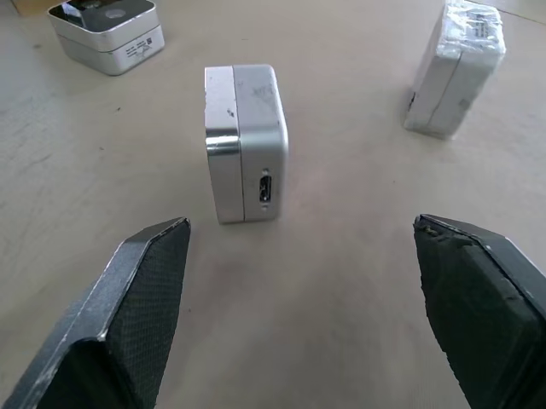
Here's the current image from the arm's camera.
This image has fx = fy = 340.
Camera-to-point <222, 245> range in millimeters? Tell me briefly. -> Roughly 118 mm.
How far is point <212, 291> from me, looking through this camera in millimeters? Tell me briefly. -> Roughly 107 mm.
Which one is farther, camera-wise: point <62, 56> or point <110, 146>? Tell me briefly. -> My answer is point <62, 56>.
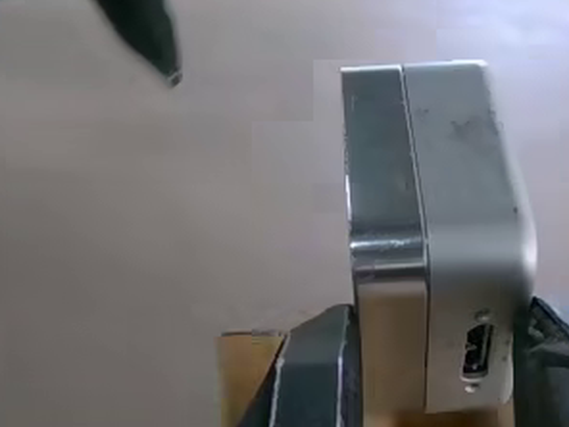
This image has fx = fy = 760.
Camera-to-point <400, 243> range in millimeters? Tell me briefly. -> Roughly 93 mm.
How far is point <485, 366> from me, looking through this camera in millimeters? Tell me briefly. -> Roughly 101 mm.
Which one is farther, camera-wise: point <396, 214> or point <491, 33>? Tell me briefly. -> My answer is point <491, 33>.
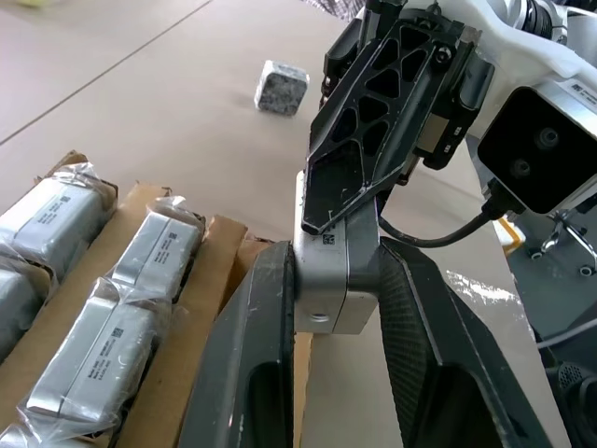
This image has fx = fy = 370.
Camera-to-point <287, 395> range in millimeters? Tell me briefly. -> Roughly 61 mm.
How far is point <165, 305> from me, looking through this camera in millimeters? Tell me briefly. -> Roughly 143 mm.
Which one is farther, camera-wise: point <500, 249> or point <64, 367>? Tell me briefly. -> My answer is point <500, 249>.
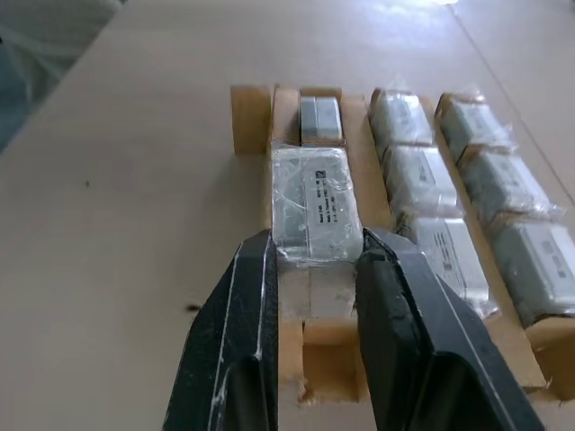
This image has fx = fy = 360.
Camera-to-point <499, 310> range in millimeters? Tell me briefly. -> Roughly 137 mm.
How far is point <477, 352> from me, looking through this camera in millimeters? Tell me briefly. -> Roughly 58 mm.
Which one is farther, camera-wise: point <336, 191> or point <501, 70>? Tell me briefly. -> My answer is point <501, 70>.
